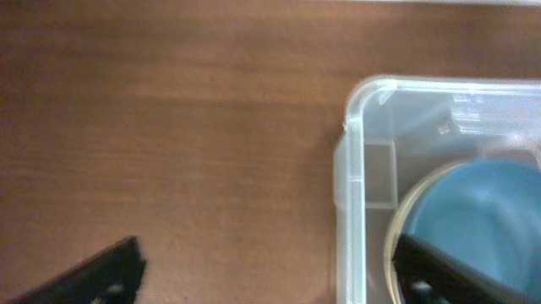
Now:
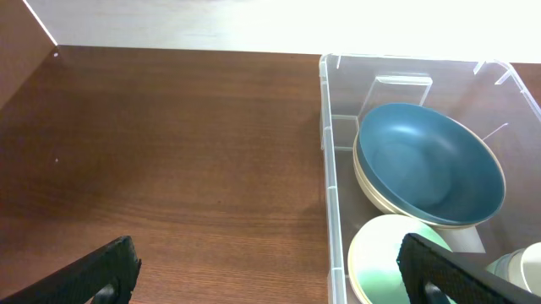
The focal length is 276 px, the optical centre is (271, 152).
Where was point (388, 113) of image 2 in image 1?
[456, 176]
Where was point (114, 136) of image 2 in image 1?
[15, 185]
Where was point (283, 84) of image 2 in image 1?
[276, 70]
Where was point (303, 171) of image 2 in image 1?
[306, 242]
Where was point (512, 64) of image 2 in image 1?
out of view
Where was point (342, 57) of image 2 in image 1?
[393, 93]
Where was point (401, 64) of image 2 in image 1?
[510, 97]
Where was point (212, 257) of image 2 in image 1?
out of view
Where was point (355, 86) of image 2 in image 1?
[404, 117]
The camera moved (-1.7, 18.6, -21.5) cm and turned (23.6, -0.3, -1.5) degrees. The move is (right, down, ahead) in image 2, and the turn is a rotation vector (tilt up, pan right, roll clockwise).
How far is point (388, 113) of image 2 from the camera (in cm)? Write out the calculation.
Match in image 1: (456, 176)
Lens distortion: small
Corrected for the turn = (456, 176) rotated by (-23.6, 0.3, 1.5) degrees = (482, 309)
Parallax in y = 309 − 113 = 196 px
Pixels from centre = 309 − 152 = 157 px
Depth = (focal length × move down − pixels from centre × move ahead) / parallax = (276 × 18.6 − 157 × (-21.5)) / 196 = (5133.6 − (-3375.5)) / 196 = 8509.1 / 196 = 43.4 cm
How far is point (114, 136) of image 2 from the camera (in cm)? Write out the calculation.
Match in image 1: (15, 185)
Lens distortion: small
Corrected for the turn = (15, 185) rotated by (-23.6, 0.3, 1.5) degrees = (-21, 305)
Parallax in y = 305 − 136 = 169 px
Pixels from centre = 305 − 152 = 153 px
Depth = (focal length × move down − pixels from centre × move ahead) / parallax = (276 × 18.6 − 153 × (-21.5)) / 169 = (5133.6 − (-3289.5)) / 169 = 8423.1 / 169 = 49.8 cm
